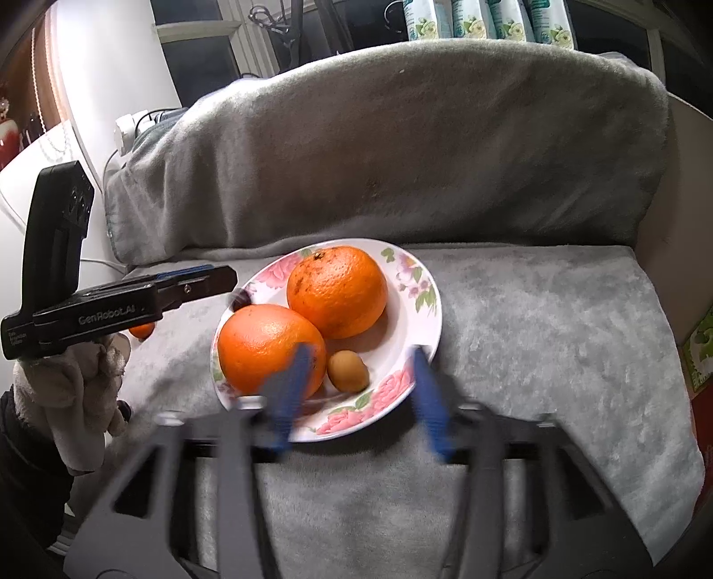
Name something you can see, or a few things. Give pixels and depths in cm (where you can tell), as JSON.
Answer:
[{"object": "pale knit glove", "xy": [76, 401]}, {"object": "small tan-brown oval fruit", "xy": [349, 371], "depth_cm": 15.8}, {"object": "grey plush cover", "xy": [557, 334], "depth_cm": 16.0}, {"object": "flowered plate", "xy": [424, 285], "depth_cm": 19.4}]

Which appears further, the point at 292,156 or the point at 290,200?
the point at 290,200

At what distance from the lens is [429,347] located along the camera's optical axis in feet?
0.509

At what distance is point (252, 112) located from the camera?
208mm

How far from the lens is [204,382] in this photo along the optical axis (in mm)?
208

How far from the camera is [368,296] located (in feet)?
0.592

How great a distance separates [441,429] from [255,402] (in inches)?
2.21

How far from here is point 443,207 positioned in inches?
9.66

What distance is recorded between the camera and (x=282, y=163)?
243 mm

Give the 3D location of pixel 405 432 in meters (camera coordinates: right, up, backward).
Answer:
(0.029, -0.091, -0.147)

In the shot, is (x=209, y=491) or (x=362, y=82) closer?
(x=209, y=491)

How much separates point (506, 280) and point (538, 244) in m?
0.071

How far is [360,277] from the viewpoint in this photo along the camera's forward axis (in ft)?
0.590

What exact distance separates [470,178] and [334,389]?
0.203 m

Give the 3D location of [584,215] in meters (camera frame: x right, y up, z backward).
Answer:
(0.218, 0.063, -0.192)

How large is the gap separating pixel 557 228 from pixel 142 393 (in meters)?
0.460

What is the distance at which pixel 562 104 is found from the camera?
5.46 inches

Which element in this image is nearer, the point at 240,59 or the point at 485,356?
the point at 485,356
